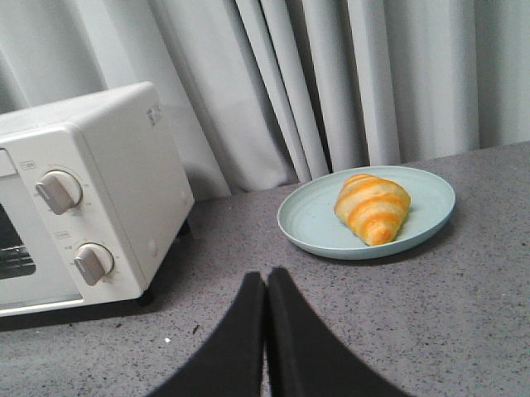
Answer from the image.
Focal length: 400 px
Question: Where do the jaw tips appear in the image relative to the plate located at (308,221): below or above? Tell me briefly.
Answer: The jaw tips appear below the plate located at (308,221) in the image.

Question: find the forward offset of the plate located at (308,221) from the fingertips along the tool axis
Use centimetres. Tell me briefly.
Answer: 36.0 centimeters in the pointing direction.

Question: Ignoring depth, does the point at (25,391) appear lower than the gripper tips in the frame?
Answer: Yes.

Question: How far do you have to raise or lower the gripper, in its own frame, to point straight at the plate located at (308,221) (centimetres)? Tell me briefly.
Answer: It's 14.3 centimeters down in the gripper's frame.

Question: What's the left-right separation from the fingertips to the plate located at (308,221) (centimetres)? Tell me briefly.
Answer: Around 5.5 centimeters to the right.

